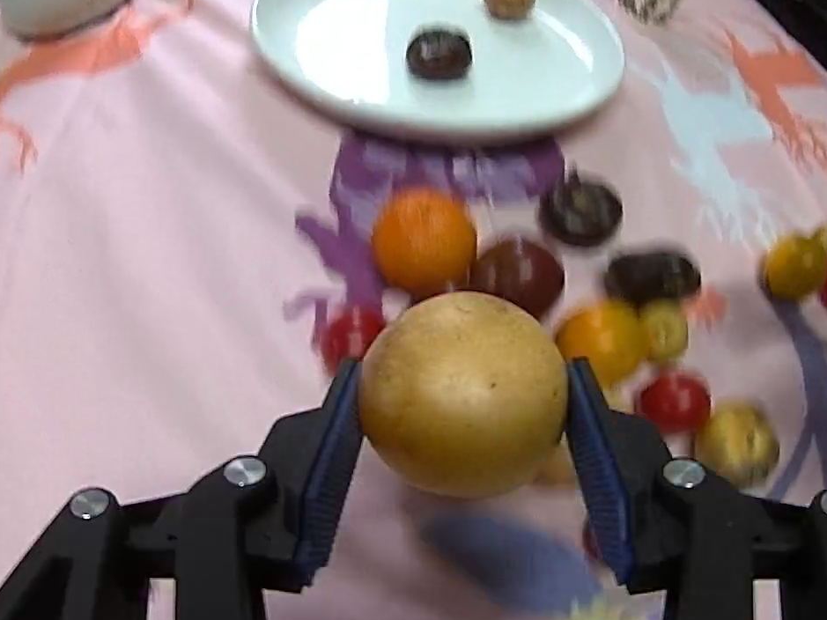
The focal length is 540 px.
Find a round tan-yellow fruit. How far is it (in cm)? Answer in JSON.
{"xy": [462, 394], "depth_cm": 9.7}
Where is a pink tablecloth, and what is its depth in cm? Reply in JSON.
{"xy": [66, 289], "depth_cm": 20.0}
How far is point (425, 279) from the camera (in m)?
0.221
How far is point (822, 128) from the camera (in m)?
0.389
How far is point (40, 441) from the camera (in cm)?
15.6
